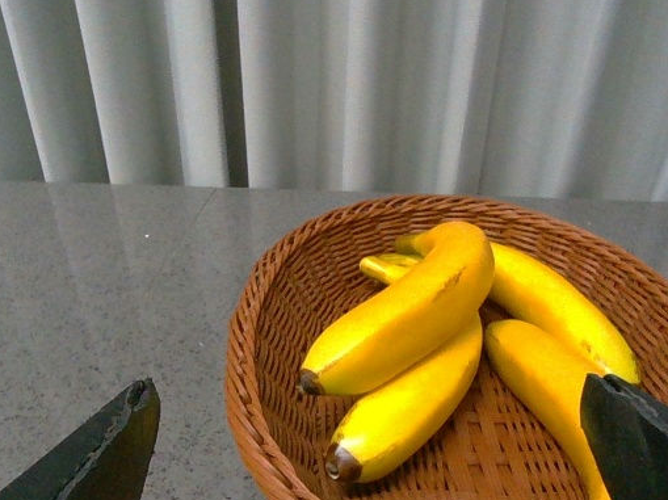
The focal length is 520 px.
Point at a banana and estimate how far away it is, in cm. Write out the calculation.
Location: (387, 424)
Endpoints: (391, 379), (432, 434)
Apparent size = √((432 - 391)² + (434 - 379)²) = 69 px
Physical size ≈ 3.4 cm
Distance from the camera = focal length · physical size / apparent size = 520 · 3.4 / 69 = 25.6 cm
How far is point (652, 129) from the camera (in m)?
0.598
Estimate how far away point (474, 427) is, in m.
0.295
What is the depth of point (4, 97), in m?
0.635
